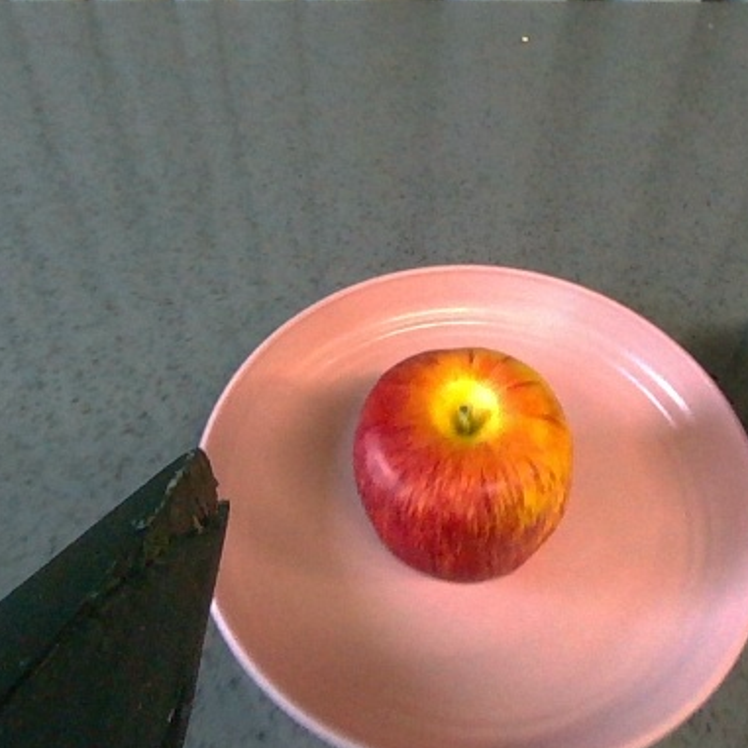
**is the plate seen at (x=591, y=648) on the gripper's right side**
yes

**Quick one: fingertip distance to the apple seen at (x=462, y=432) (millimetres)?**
about 129 millimetres

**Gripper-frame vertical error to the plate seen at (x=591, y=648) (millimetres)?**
down: 152 millimetres

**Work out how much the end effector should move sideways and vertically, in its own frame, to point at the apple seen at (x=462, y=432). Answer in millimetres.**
left: 8 millimetres, then down: 80 millimetres

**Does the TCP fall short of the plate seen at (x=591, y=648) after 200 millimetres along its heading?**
no

